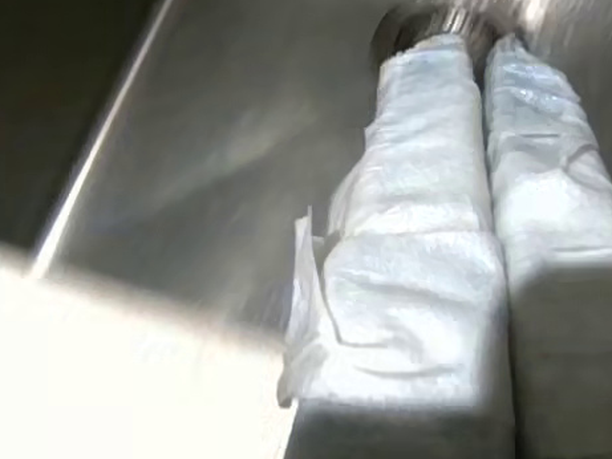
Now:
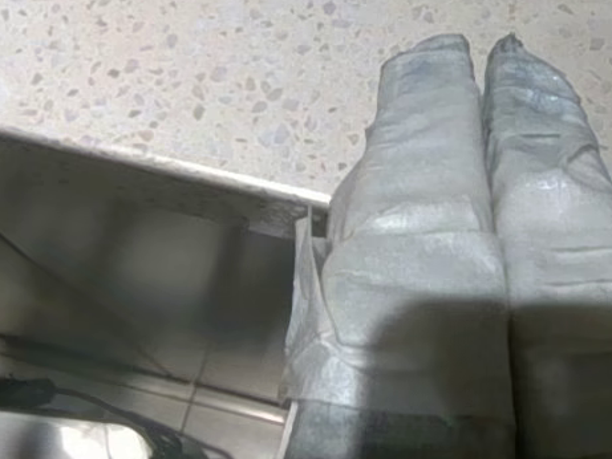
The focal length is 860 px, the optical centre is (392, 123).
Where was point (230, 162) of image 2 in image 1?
out of view
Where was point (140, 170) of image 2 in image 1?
out of view
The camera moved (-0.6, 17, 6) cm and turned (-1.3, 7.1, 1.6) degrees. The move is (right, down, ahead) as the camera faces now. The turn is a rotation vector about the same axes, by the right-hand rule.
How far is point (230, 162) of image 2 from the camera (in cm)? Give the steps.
In image 1: out of view, so can't triangulate
Depth ≈ 24.6 cm
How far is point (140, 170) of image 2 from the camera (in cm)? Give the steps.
In image 1: out of view, so can't triangulate
Depth ≈ 25.0 cm
